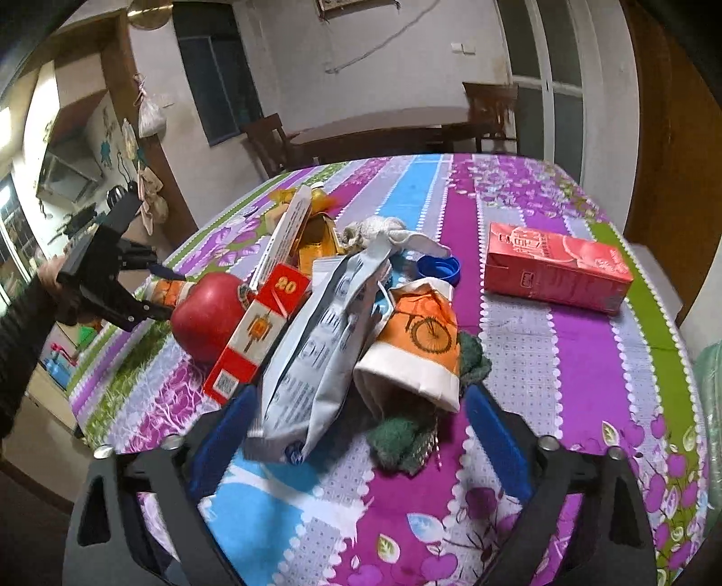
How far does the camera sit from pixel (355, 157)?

102.5 centimeters

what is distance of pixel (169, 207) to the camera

118.5 centimeters

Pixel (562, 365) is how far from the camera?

14.4 centimeters

